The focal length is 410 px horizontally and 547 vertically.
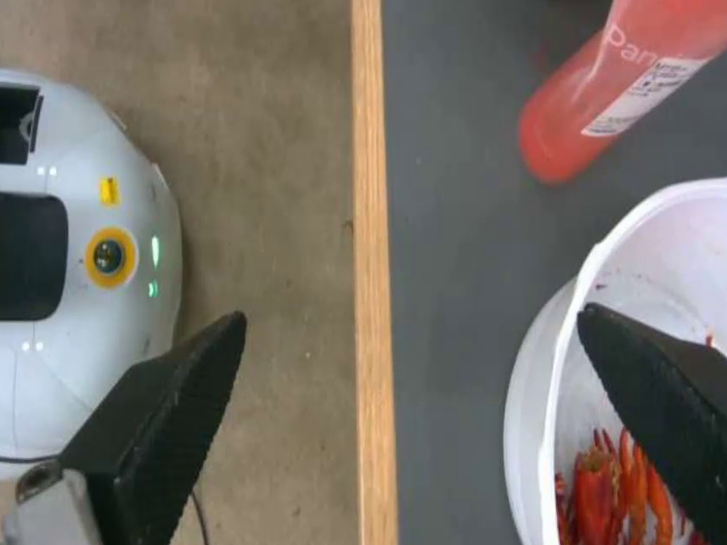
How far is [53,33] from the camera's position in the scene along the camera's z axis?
1.092 meters

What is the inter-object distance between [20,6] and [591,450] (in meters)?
1.457

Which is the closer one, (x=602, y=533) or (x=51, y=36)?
(x=602, y=533)

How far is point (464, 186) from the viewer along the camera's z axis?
0.299m

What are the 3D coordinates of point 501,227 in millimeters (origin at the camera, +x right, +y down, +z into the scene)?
(101, -25, 298)

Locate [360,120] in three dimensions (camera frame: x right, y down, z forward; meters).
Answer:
(-0.002, -0.082, 0.299)

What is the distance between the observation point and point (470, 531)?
27.0 centimetres

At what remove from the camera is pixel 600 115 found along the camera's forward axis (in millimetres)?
215

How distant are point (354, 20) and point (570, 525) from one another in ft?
1.003

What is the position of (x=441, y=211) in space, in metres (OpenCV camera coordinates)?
(0.056, -0.033, 0.295)

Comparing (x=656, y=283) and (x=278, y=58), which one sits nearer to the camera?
(x=656, y=283)

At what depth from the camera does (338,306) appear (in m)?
1.070

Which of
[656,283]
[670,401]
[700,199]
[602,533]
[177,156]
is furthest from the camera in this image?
[177,156]

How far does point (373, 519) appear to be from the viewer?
26.8 cm

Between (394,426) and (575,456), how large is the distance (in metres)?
0.130

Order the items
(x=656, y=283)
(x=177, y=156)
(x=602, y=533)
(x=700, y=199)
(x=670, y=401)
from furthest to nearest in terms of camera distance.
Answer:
(x=177, y=156) > (x=656, y=283) > (x=602, y=533) > (x=700, y=199) > (x=670, y=401)

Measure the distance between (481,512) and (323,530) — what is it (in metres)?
0.830

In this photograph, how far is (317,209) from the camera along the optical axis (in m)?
1.097

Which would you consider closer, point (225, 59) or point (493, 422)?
point (493, 422)

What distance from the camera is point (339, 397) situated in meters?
1.042

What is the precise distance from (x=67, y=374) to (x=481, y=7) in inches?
32.01

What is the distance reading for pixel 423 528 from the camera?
268mm

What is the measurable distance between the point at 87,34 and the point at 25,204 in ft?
1.701
